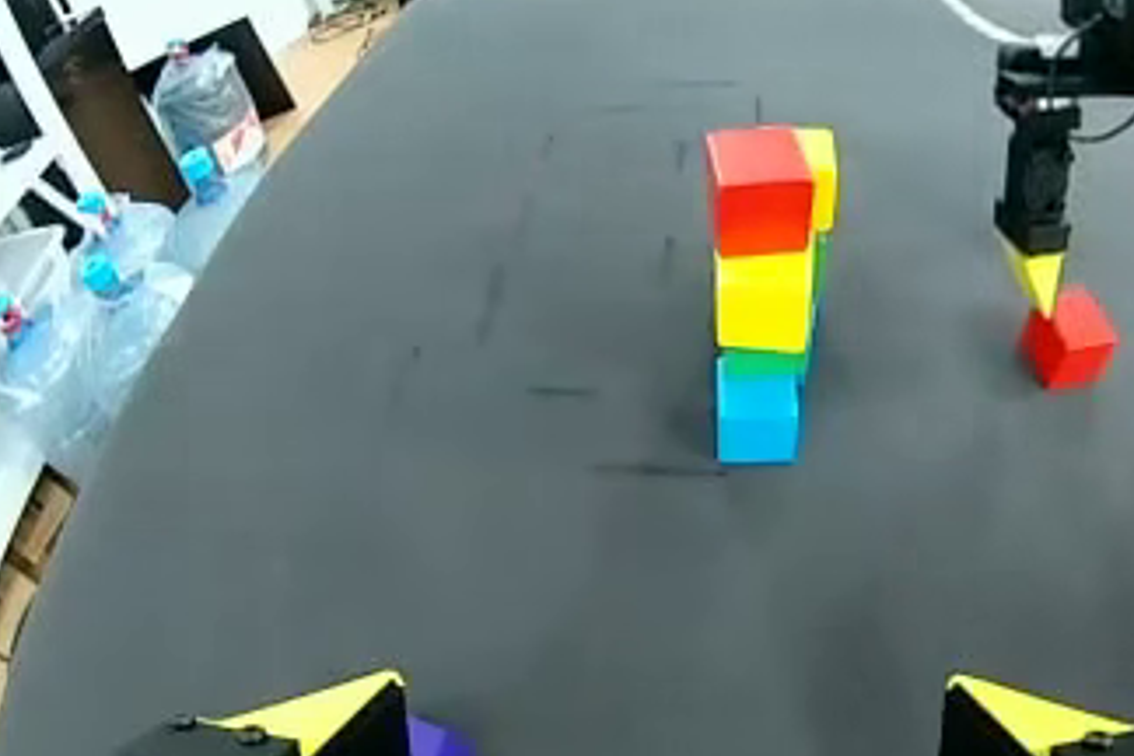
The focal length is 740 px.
Prompt: Answer false or true: the yellow cube at pixel x=764, y=295 is to the left of the purple cube at pixel x=439, y=754.
Response: False

Prompt: To get the top red cube at pixel x=757, y=166 sliding away from the purple cube at pixel x=439, y=754, which side of it do I hit, left or right, camera view?
Response: Left

